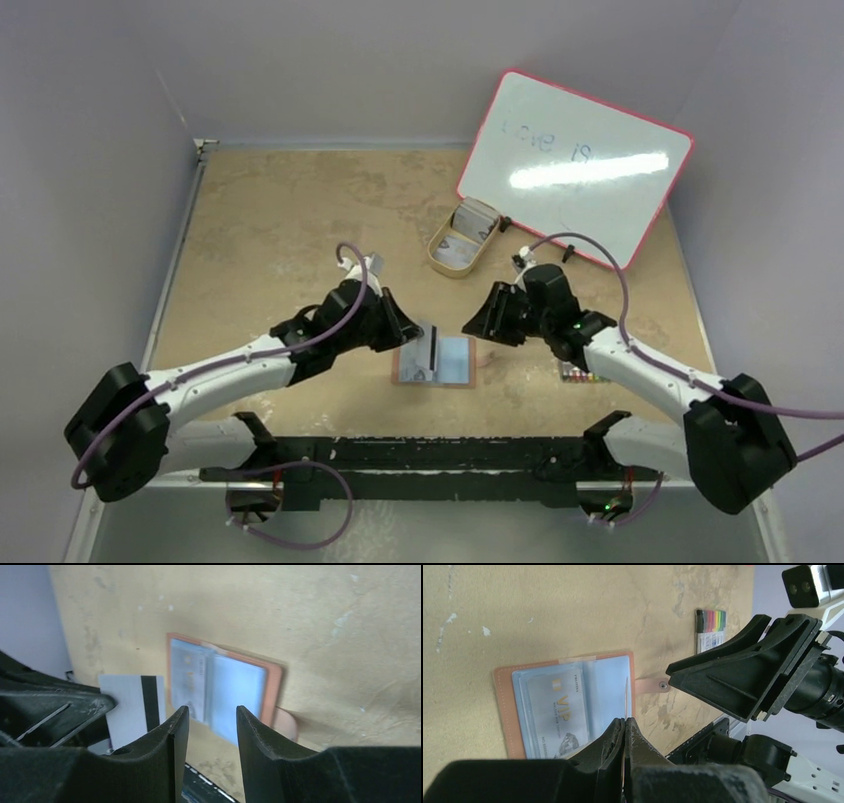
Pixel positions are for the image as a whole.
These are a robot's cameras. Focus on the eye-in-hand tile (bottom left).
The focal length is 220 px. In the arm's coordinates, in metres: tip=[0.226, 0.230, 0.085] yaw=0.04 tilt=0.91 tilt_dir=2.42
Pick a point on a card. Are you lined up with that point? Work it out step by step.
Card: at (130, 706)
Spot straight below the gripper: (263, 687)
Error right in the picture ≈ -0.079 m
Error up in the picture ≈ -0.014 m
Picture right, in the arm's axes = (cos(yaw), sin(yaw)) = (cos(0.04), sin(0.04)) = (0.999, 0.040)
Picture up, in the arm's axes = (-sin(yaw), cos(yaw)) = (-0.040, 0.999)
Move = error right × picture right + error up × picture up = -0.079 × (0.999, 0.040) + (-0.014) × (-0.040, 0.999) = (-0.078, -0.017) m
Target = tip + move = (0.226, 0.230) + (-0.078, -0.017) = (0.148, 0.213) m
Length of the move = √((-0.078)² + (-0.017)²) = 0.080 m
Lined up (within 0.02 m)? 0.080 ≥ 0.02, so no
